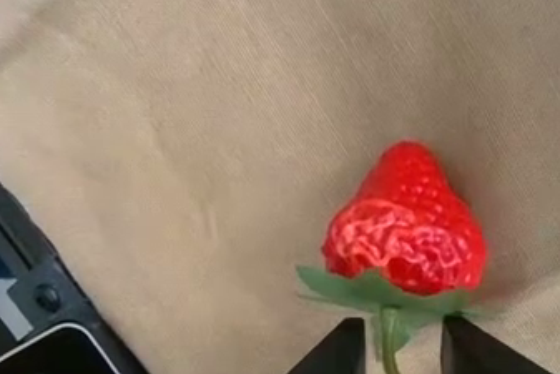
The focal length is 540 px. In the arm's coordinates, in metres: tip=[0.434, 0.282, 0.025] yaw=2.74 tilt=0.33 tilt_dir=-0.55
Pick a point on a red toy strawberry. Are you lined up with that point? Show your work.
Red toy strawberry: pixel (402, 231)
Spot straight below the gripper: (420, 324)
Error right in the image ≈ -0.002 m
Error up in the image ≈ 0.022 m
Image right, in the arm's axes = (cos(yaw), sin(yaw)) = (cos(2.74), sin(2.74)) = (-0.920, 0.391)
Image up, in the arm's axes = (-sin(yaw), cos(yaw)) = (-0.391, -0.920)
Move = error right × image right + error up × image up = -0.002 × (-0.920, 0.391) + 0.022 × (-0.391, -0.920) = (-0.007, -0.021) m
Target = tip + move = (0.434, 0.282) + (-0.007, -0.021) = (0.427, 0.261) m
Length of the move = √((-0.007)² + (-0.021)²) = 0.022 m
Lined up (within 0.02 m)? 0.022 ≥ 0.02, so no
